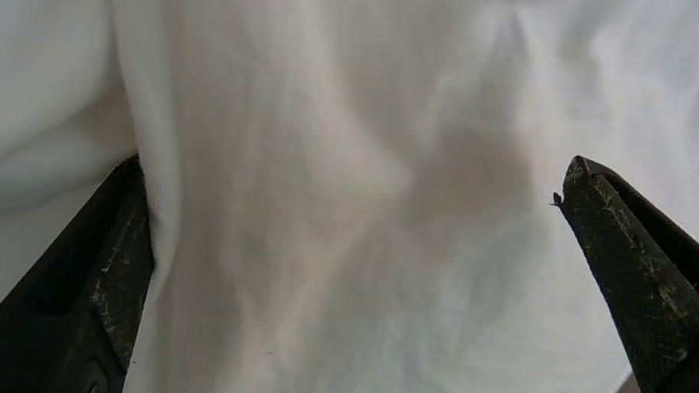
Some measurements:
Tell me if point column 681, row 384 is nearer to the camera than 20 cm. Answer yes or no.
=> Yes
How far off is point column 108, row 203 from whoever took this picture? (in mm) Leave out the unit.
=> 93
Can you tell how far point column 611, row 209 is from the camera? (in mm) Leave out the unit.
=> 105
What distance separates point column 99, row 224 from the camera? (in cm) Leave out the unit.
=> 9.1
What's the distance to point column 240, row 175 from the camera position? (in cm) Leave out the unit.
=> 11.4
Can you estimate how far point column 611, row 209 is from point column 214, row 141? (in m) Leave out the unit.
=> 0.088
